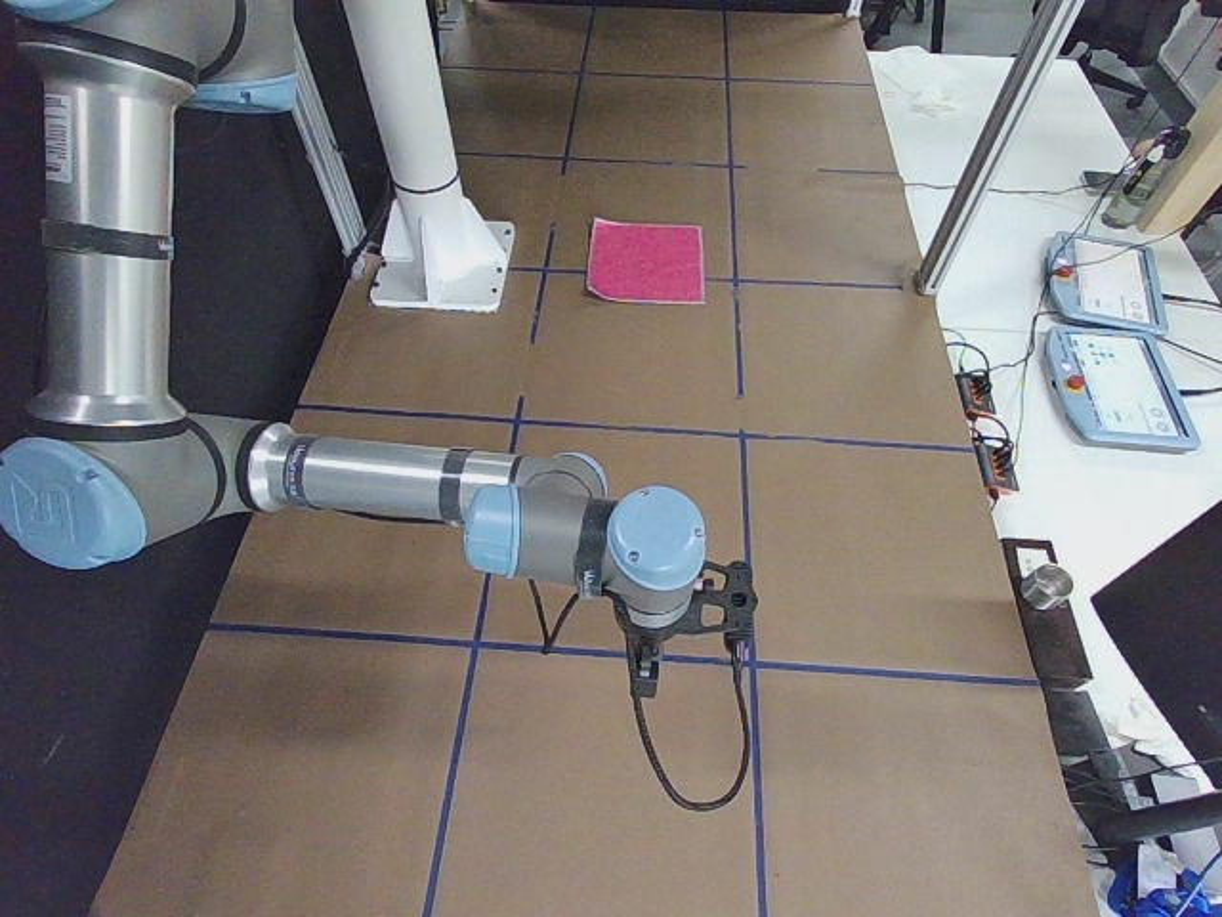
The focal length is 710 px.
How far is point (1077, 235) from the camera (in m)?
1.679
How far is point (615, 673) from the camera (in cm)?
99.9
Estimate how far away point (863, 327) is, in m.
1.391
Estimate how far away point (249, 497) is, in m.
0.715
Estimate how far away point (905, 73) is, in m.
2.143
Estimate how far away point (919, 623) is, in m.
1.040
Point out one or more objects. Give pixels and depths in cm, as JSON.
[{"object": "white pedestal column", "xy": [400, 65], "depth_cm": 108.4}, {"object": "small metal cup", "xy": [1043, 587], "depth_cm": 108.1}, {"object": "aluminium frame post", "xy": [1045, 33], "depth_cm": 102.3}, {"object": "black monitor", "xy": [1161, 619], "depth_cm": 89.4}, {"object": "black metal plate", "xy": [1054, 640], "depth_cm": 106.3}]
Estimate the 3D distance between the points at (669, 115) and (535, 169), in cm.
41.2
